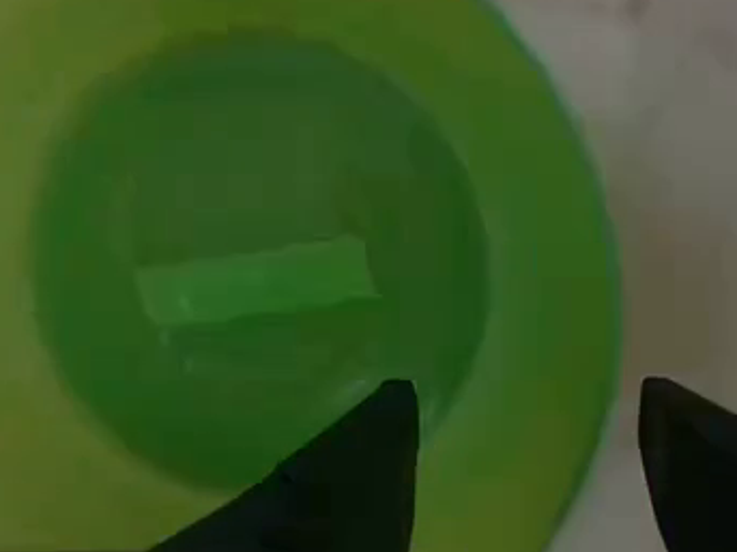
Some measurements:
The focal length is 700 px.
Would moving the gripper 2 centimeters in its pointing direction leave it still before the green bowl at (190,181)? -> Yep
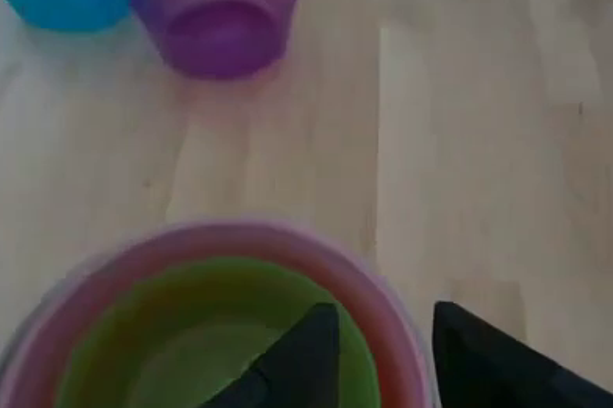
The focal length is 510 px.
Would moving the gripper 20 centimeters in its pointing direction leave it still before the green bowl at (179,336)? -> Nope
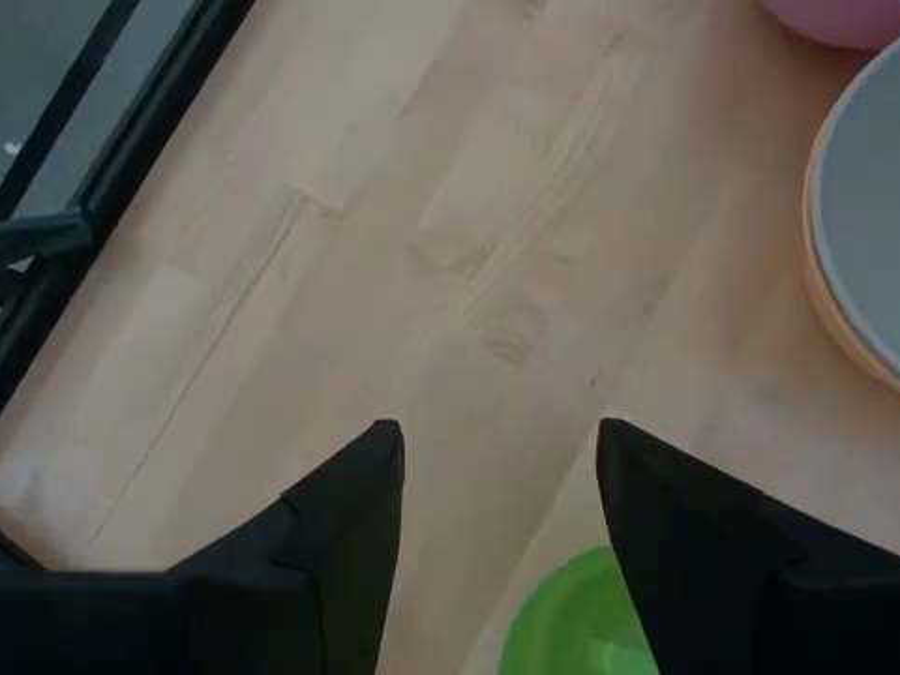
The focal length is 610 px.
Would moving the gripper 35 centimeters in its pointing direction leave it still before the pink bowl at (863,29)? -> Nope
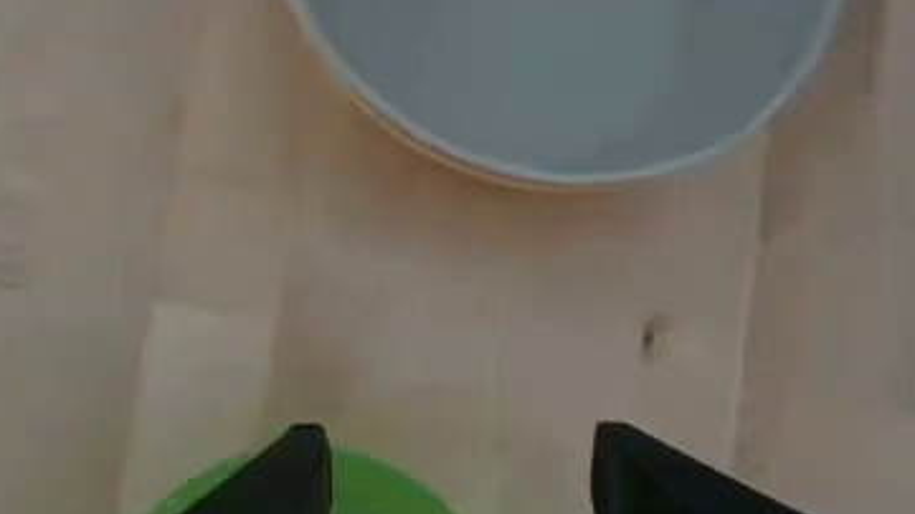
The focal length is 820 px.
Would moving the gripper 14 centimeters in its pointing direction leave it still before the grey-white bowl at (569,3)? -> Yep
